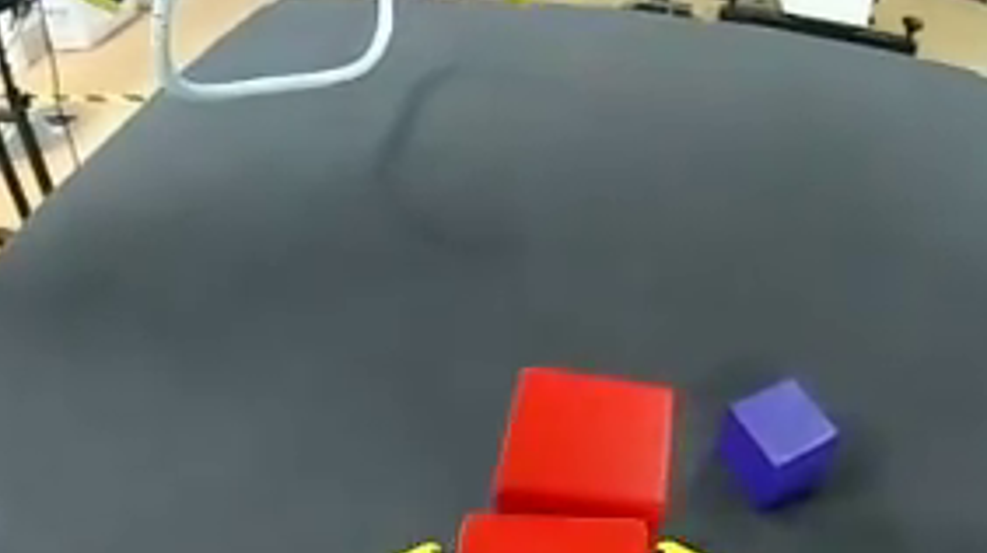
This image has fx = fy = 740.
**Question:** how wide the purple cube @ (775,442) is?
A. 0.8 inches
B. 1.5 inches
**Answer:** B

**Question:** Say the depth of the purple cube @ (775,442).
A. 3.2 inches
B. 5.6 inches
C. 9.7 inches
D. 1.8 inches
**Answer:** C

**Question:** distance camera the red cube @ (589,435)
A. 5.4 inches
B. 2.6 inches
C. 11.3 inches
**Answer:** A

